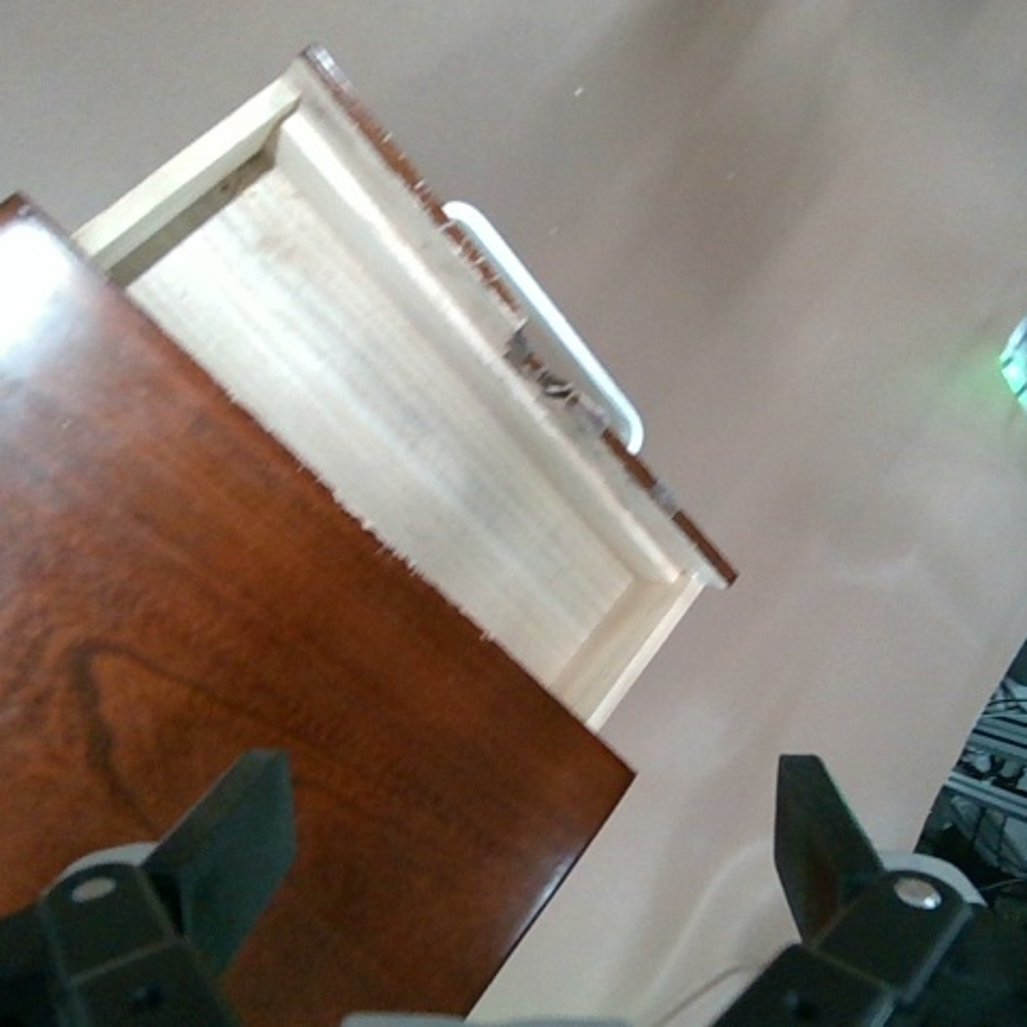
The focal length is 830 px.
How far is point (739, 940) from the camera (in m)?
0.732
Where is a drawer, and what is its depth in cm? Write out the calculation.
Location: (394, 407)
Edges: (195, 142), (677, 623)
Size in pixels = √((677 - 195)² + (623 - 142)²) = 681 px
Actual size ≈ 33.4 cm
Distance from the camera = focal length × actual size / size in pixels = 830 × 33.4 / 681 = 40.7 cm
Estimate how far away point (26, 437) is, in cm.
27.3
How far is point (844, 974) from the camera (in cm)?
8.3
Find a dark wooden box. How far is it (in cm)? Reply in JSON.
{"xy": [116, 642], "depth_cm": 28.9}
